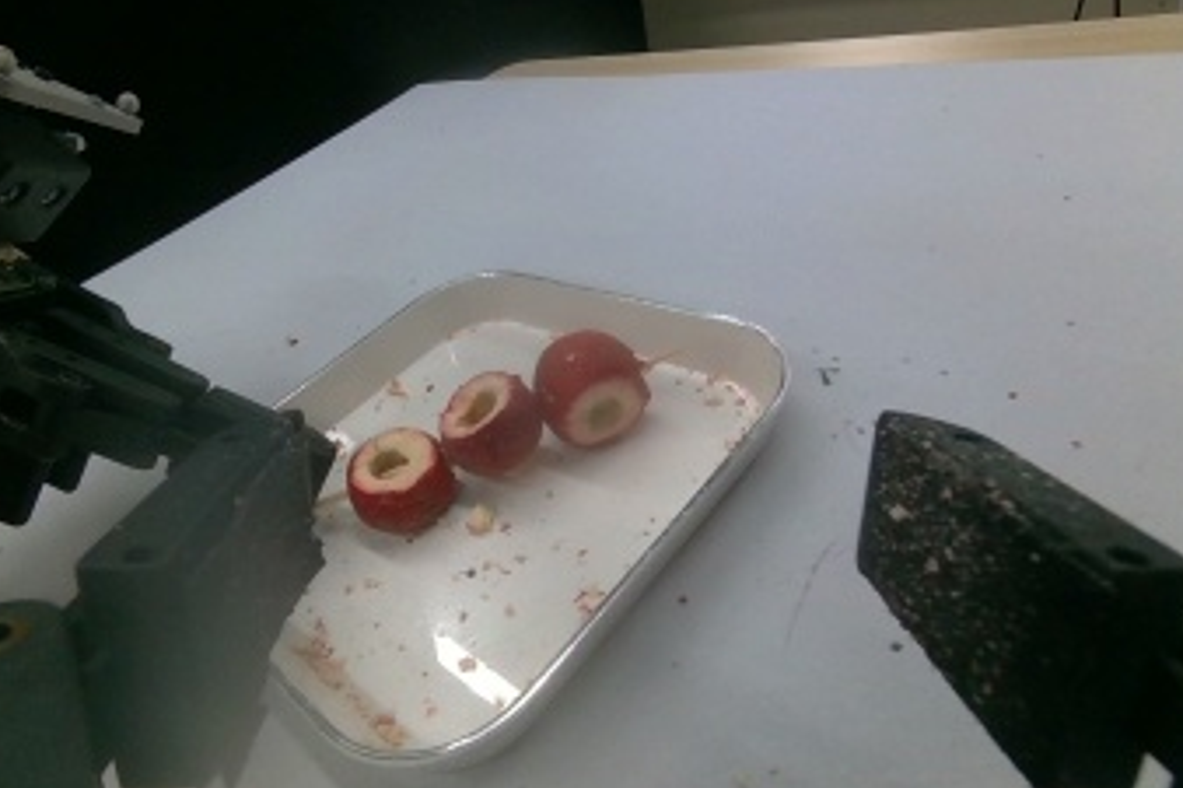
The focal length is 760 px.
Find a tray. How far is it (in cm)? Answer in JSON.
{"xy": [449, 621], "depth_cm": 18.4}
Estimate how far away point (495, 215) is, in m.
0.377
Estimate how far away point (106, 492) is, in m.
0.287
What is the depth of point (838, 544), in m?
0.172
